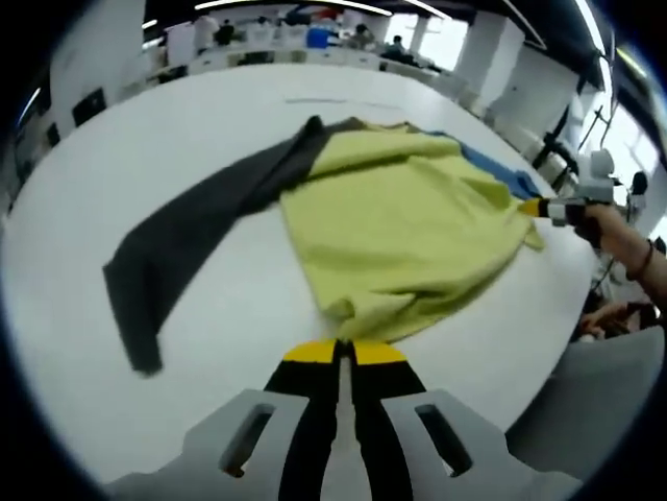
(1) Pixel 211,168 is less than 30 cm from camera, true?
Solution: yes
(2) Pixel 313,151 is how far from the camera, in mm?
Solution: Somewhere near 220 mm.
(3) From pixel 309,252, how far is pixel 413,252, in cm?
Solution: ~8.1 cm
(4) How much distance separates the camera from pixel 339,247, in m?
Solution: About 0.163 m from the camera.
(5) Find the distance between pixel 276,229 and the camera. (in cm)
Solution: Pixel 276,229 sits about 17.4 cm away.
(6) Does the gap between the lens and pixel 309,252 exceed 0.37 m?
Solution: no
